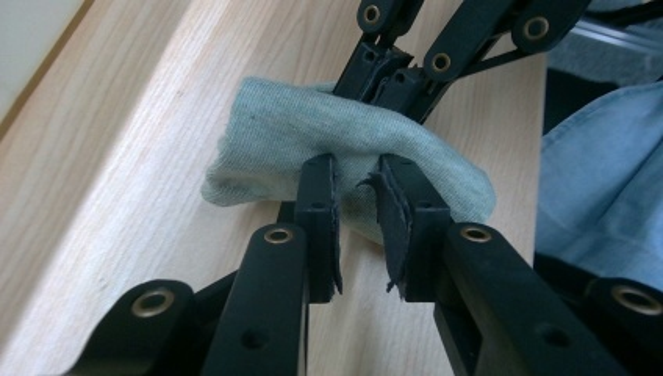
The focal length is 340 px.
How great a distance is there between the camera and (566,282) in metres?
0.184

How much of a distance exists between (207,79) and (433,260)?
12.6 centimetres

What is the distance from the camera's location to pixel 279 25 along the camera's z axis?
6.41 inches

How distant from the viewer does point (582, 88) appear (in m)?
0.274

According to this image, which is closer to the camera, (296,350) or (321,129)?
(296,350)

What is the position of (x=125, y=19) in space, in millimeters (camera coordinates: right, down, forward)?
(-97, -79, 159)

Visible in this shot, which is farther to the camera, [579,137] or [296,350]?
[579,137]

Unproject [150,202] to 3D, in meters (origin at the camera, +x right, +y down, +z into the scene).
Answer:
(-0.070, 0.006, 0.131)

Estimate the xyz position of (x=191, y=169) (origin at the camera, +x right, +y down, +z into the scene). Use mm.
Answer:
(-56, -7, 137)

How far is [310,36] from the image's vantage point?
0.531 ft

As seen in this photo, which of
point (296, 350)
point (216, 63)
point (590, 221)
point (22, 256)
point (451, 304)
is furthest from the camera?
point (590, 221)

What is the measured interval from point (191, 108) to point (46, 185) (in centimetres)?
6.3

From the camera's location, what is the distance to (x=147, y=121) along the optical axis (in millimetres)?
142

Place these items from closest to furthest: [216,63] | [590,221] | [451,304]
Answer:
[451,304], [216,63], [590,221]

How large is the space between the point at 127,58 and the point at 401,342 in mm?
166

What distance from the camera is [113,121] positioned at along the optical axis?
0.141 meters

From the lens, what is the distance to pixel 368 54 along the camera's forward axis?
0.101 m

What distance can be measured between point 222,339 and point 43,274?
0.114 meters

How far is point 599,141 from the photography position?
23.5 centimetres

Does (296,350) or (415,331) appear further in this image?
(415,331)

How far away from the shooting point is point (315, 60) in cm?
15.8

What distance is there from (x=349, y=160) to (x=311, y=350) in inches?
2.74

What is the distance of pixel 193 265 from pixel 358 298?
62 millimetres
